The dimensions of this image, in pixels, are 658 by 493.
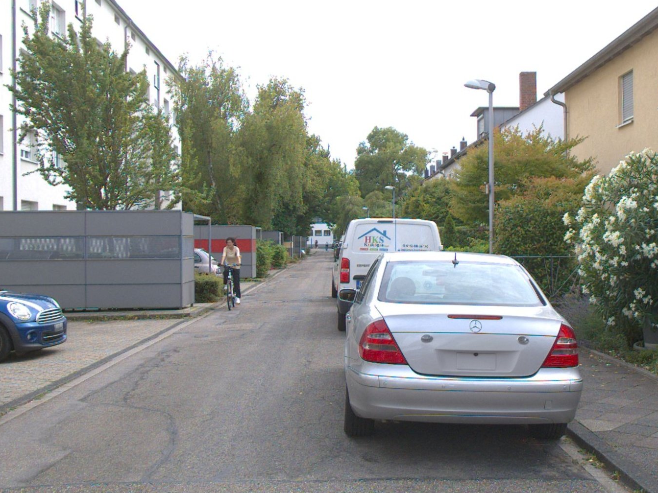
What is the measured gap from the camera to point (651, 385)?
7932 mm

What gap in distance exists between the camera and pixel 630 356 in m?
9.42

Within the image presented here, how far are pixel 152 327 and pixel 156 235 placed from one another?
10.8 feet

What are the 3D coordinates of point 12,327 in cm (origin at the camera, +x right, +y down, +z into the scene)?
(-444, 108, 1143)

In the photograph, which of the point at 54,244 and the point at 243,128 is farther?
the point at 243,128

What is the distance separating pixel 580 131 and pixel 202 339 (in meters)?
14.0

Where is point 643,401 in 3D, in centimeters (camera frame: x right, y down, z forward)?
(293, 138, 725)

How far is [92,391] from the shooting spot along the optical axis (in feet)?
29.7

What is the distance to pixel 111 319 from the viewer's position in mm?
18019

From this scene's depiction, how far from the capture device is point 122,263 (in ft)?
62.6

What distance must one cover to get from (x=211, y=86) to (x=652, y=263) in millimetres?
43485

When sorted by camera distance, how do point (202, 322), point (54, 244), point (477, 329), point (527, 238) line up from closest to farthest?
point (477, 329) < point (527, 238) < point (202, 322) < point (54, 244)

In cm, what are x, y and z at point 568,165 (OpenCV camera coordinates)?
(600, -193, 1951)

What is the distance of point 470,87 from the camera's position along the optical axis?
15.8m

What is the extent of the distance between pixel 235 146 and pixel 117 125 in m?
24.2

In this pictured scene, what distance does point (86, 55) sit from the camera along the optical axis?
22.3 metres

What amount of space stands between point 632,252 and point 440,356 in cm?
447

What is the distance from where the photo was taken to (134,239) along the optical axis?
19073 millimetres

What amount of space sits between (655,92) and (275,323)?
9730 millimetres

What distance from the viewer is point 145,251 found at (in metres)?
19.1

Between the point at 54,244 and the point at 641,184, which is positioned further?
the point at 54,244

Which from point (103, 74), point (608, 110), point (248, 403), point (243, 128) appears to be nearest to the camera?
point (248, 403)

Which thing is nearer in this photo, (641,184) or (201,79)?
(641,184)
